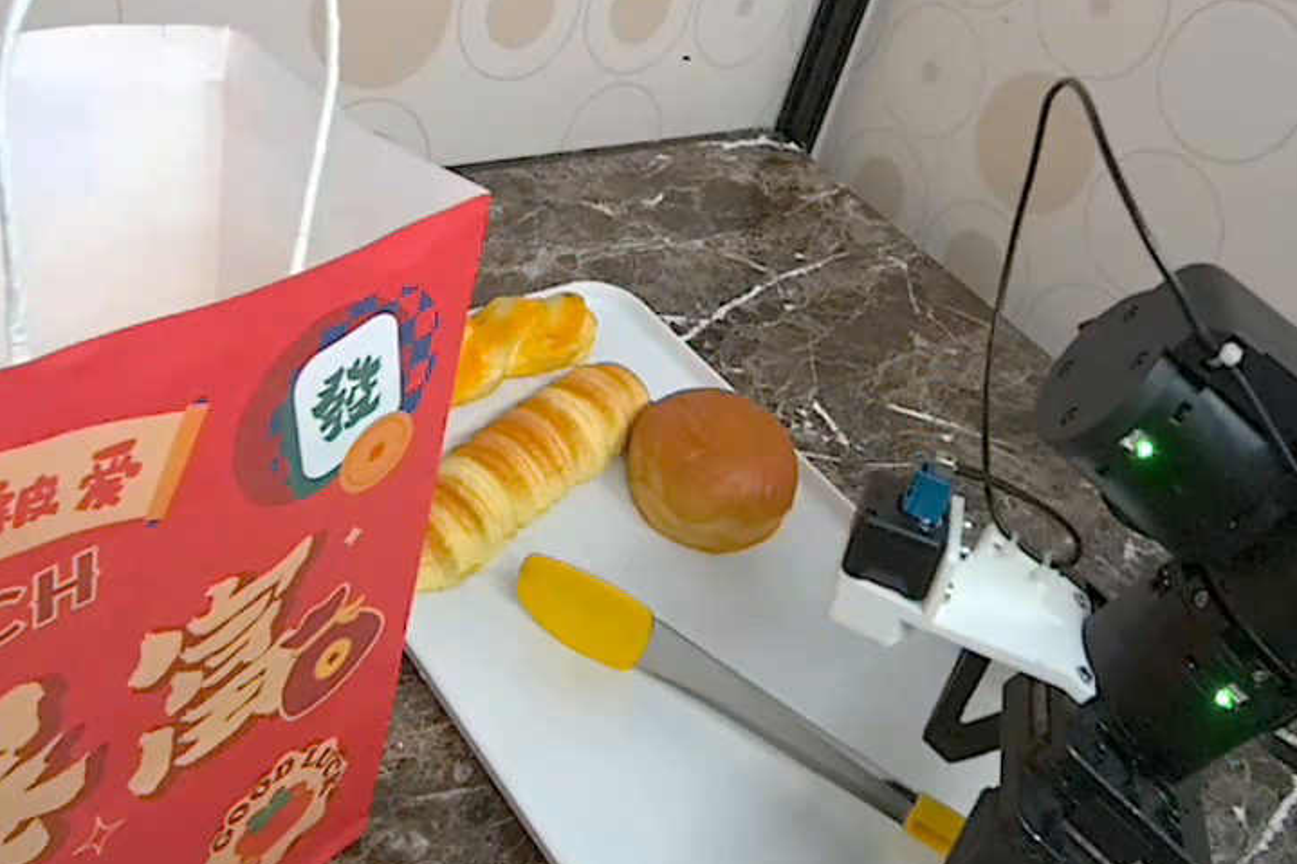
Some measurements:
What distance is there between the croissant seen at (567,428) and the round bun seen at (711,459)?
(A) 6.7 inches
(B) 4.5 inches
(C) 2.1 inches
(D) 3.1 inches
D
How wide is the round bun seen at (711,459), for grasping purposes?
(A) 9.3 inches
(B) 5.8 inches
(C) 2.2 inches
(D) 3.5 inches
D
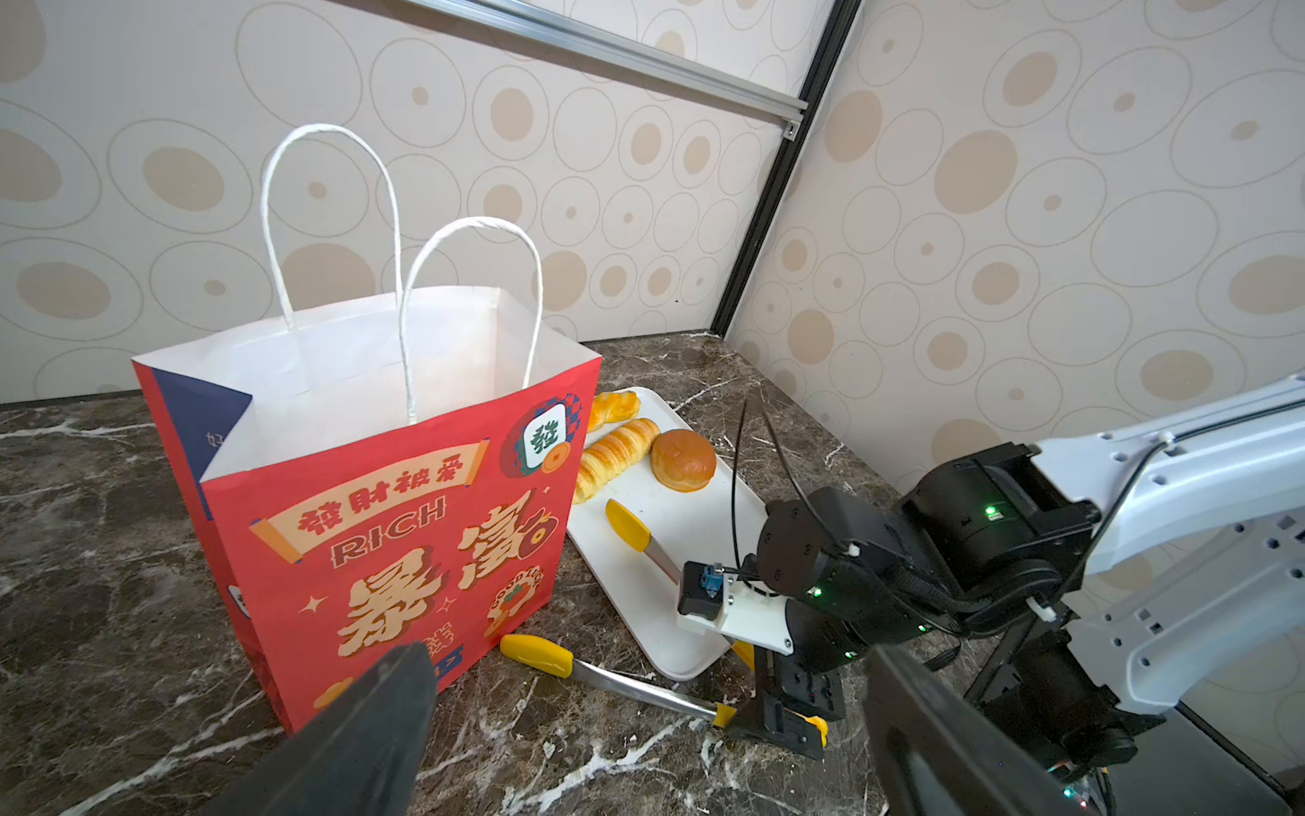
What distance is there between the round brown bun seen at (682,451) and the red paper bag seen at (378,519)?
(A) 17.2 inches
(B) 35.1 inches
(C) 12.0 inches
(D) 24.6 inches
A
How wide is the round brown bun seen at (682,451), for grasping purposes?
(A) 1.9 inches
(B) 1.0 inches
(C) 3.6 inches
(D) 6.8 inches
C
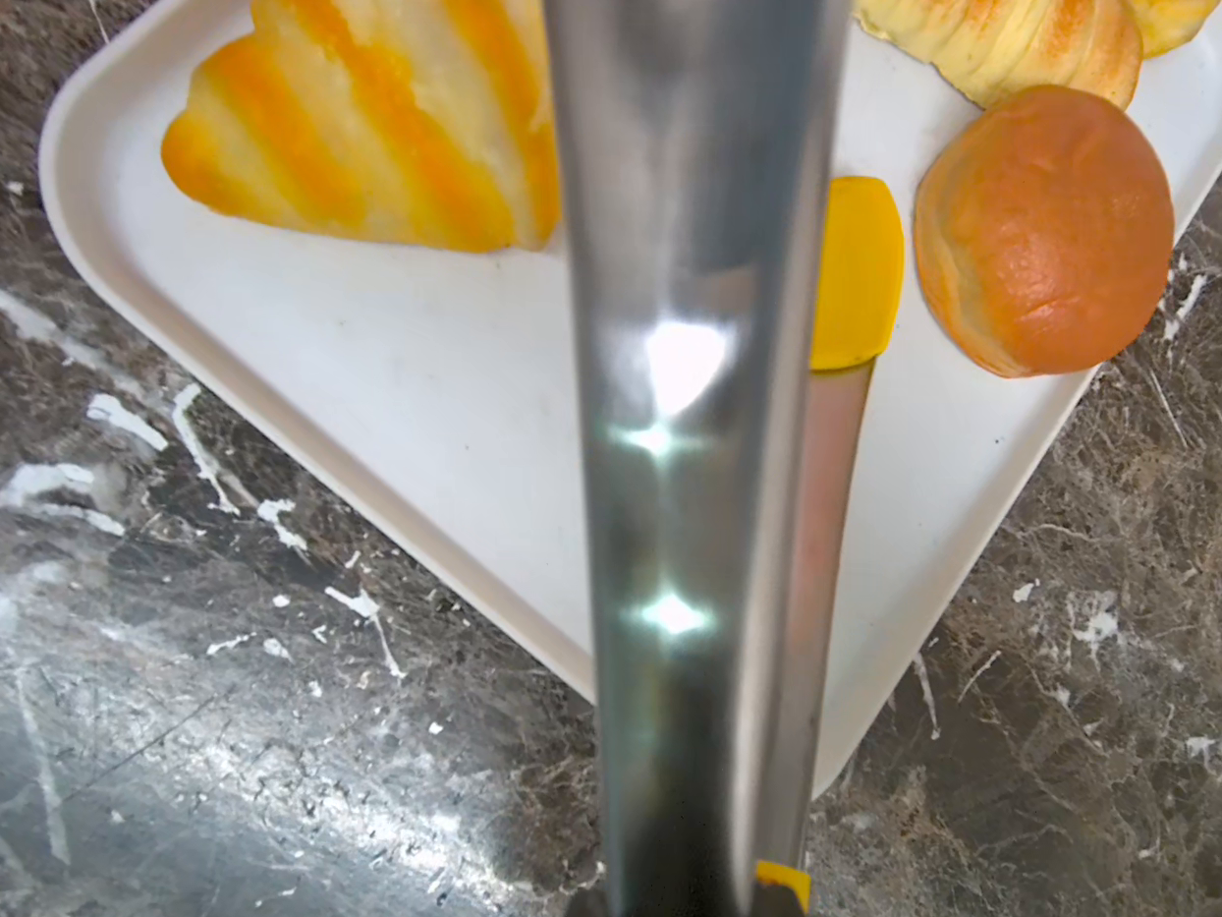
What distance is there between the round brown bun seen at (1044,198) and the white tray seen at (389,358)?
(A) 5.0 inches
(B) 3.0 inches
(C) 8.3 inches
C
